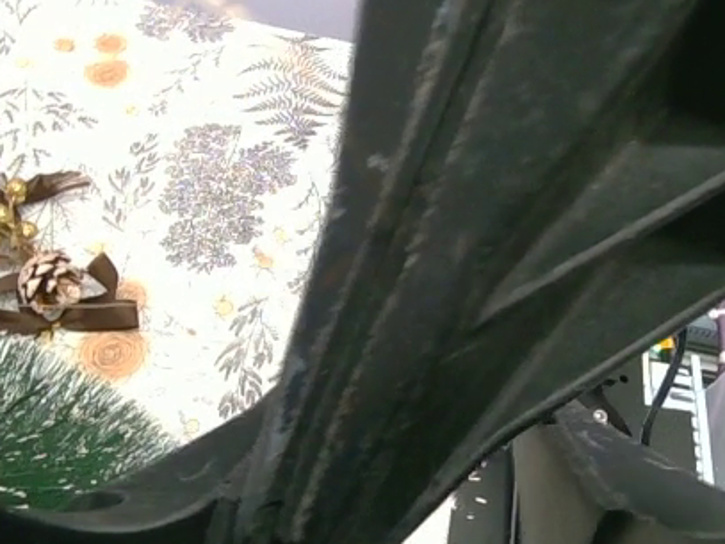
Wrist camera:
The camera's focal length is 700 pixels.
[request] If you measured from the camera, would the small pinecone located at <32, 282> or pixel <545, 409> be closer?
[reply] pixel <545, 409>
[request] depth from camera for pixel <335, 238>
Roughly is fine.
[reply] 7 centimeters
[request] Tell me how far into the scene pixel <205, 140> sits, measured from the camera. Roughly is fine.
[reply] 59 centimeters
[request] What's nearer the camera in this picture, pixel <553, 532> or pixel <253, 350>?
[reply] pixel <553, 532>
